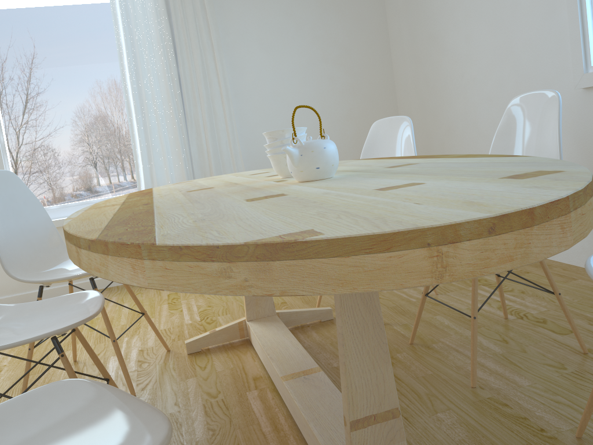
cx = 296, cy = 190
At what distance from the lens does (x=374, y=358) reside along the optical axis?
1047 mm

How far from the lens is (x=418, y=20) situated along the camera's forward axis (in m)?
3.73

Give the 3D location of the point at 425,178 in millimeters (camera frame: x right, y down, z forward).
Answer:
(265, -23, 1055)

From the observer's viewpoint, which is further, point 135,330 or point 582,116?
point 135,330

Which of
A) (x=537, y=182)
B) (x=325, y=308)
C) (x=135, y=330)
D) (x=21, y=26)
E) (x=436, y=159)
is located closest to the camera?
(x=537, y=182)

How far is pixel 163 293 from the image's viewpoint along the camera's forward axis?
10.8ft

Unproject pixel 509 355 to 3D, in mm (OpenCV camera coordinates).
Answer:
(745, 577, 1790)

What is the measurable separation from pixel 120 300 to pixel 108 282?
47 centimetres

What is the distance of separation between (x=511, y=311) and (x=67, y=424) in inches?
74.4

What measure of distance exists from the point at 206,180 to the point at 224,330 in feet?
2.20

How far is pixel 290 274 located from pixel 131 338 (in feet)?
7.19

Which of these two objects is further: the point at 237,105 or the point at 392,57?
the point at 392,57

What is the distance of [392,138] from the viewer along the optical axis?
2638mm

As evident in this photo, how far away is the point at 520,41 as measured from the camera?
9.16 ft

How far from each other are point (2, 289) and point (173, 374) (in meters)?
2.13

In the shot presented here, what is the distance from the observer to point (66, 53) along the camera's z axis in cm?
363

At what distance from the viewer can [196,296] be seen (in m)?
3.13

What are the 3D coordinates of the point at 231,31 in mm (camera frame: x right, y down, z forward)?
(-485, -1190, 3850)

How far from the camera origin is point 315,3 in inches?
158

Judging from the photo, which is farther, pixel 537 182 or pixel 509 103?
pixel 509 103

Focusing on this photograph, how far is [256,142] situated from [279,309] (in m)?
1.63

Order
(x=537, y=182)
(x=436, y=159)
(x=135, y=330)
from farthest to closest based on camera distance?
(x=135, y=330) > (x=436, y=159) > (x=537, y=182)

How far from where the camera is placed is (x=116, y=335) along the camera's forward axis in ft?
8.54
